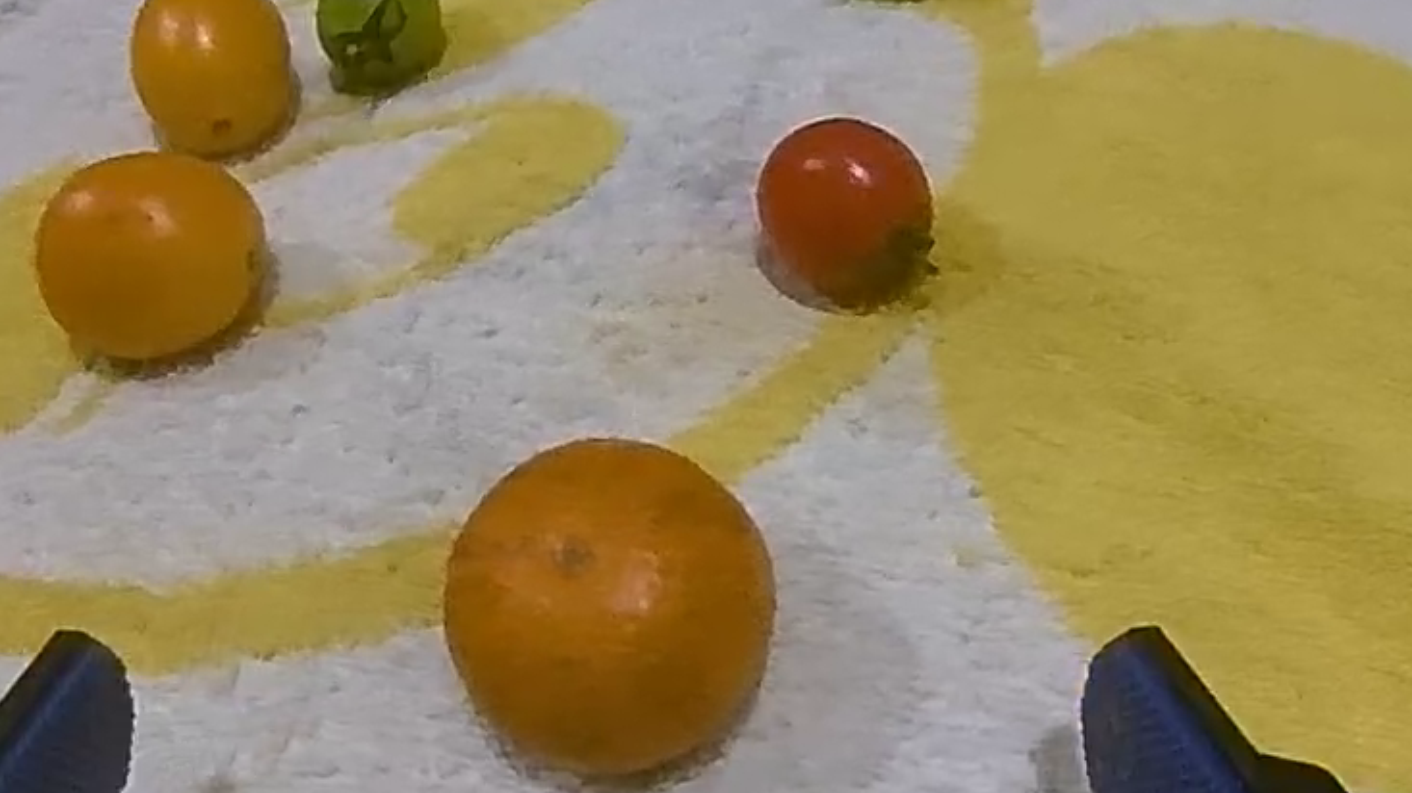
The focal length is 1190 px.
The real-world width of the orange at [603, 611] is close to 3.6 centimeters.
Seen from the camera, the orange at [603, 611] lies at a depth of 12.0 centimeters.
